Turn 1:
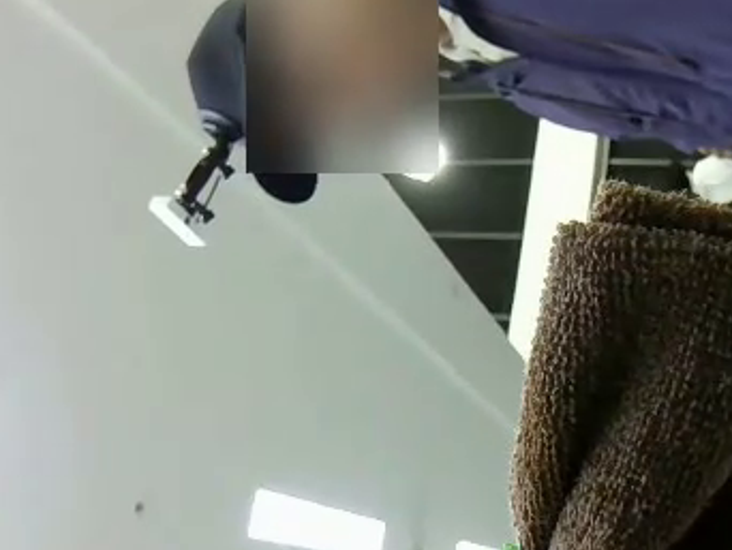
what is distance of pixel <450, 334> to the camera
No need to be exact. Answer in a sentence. That's 4.1 metres.
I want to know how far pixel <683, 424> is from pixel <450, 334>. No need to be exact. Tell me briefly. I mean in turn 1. Estimated: 4.0 metres.
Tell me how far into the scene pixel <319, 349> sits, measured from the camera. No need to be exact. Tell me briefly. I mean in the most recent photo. Looks like 2.9 metres.
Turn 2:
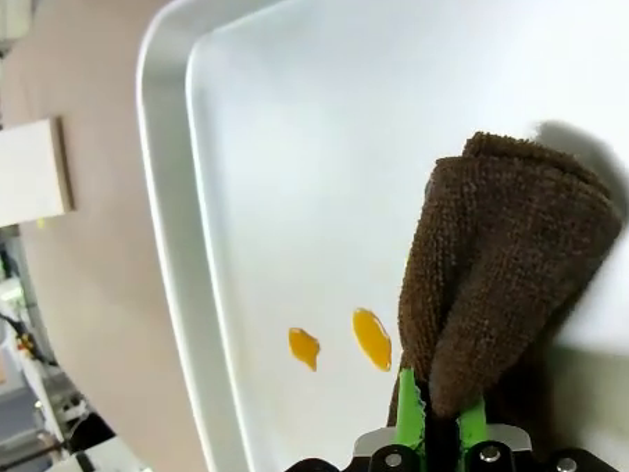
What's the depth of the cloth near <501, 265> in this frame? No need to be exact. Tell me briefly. Maybe 0.1 metres.
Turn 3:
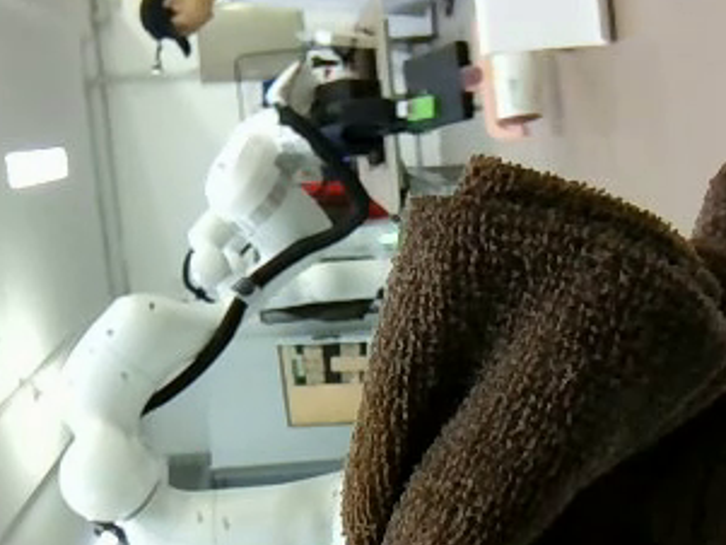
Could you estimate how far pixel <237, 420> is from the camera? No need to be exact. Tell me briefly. About 5.9 metres from the camera.
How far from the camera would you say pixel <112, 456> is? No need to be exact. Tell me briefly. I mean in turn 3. Estimated at 1.0 metres.
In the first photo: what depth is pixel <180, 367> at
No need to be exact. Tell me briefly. Depth: 2.3 metres.
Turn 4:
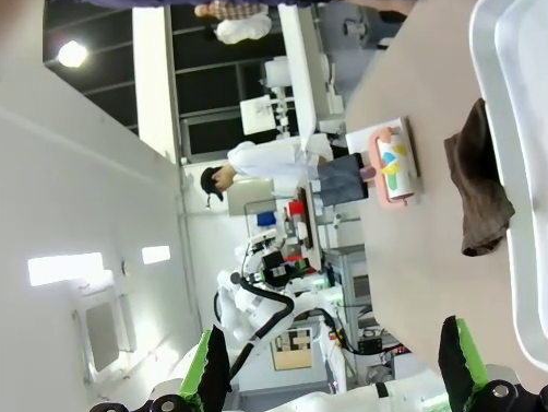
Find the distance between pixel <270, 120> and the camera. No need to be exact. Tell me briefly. 5.3 metres from the camera.
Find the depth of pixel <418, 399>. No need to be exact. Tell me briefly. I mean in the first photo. Estimated at 3.7 metres.
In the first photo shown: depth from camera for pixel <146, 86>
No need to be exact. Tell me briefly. 2.2 metres from the camera.
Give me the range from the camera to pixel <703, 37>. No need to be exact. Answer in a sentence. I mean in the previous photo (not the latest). The depth is 0.5 metres.
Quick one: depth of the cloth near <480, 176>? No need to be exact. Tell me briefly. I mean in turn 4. Close to 0.4 metres.
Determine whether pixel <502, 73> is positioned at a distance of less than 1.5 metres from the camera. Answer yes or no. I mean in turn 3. Yes
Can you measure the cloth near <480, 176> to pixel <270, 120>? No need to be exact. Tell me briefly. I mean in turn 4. Looks like 5.0 metres.
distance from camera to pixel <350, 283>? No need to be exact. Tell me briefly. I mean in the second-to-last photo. Close to 2.5 metres.
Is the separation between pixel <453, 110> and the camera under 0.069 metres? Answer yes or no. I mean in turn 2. No
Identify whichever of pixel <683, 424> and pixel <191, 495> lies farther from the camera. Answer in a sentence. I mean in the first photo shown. Pixel <191, 495> sits farther back.
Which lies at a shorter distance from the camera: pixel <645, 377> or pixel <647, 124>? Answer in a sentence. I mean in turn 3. Pixel <645, 377> is nearer.
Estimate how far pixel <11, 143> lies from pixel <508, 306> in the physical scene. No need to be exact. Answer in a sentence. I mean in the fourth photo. It's about 2.6 metres.
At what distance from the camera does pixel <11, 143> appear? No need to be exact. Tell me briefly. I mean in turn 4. 2.1 metres or so.
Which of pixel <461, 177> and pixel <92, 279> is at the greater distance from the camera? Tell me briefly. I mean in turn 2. Probably pixel <92, 279>.
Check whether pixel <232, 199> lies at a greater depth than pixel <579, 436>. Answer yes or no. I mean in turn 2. Yes
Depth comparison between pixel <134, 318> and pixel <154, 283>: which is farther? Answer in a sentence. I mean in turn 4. It would be pixel <154, 283>.
